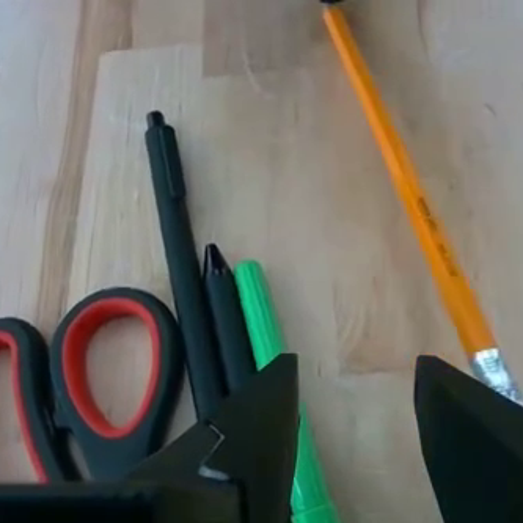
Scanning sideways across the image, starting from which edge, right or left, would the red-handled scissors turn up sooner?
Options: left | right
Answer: left
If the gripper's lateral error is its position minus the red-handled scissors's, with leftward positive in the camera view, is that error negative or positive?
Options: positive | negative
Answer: negative
